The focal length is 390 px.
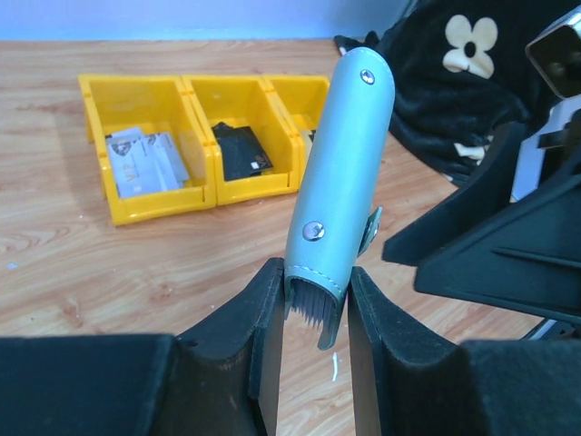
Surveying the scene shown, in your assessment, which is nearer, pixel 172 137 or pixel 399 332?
pixel 399 332

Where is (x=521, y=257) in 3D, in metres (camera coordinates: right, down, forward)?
(0.098, 0.017, 0.158)

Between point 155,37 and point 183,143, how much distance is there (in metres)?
0.27

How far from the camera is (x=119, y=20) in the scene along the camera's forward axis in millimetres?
632

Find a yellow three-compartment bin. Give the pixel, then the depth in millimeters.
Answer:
(163, 204), 470 millimeters

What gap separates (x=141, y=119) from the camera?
55.0cm

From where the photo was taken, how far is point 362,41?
0.91 m

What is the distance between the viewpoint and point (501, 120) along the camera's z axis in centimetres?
66.4

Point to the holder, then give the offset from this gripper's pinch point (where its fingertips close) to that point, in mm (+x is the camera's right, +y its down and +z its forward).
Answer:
(339, 173), offset (5, -35, -16)

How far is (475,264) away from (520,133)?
0.12 m

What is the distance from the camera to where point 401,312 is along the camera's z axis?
0.09 m

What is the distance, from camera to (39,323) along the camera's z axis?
0.40 meters

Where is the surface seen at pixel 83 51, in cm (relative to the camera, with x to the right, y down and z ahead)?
(-30.8, -24.8, 60.9)

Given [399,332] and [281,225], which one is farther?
[281,225]

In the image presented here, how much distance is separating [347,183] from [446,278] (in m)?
0.07

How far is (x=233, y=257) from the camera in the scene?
0.50 metres

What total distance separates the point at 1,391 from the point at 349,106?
0.13 metres

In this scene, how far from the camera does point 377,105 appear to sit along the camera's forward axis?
14.6 cm

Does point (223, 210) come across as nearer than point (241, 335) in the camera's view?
No
